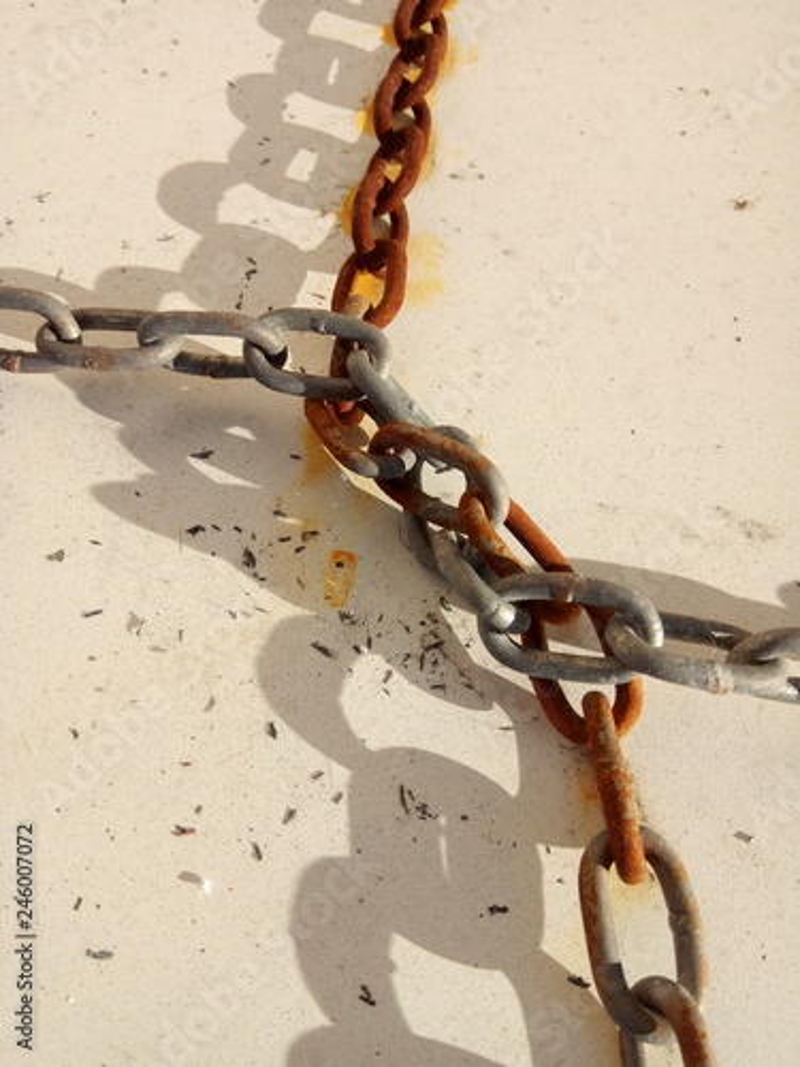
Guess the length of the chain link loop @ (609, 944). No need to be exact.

Approximately 2 inches.

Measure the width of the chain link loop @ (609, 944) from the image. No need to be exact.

Approximately 1 inch.

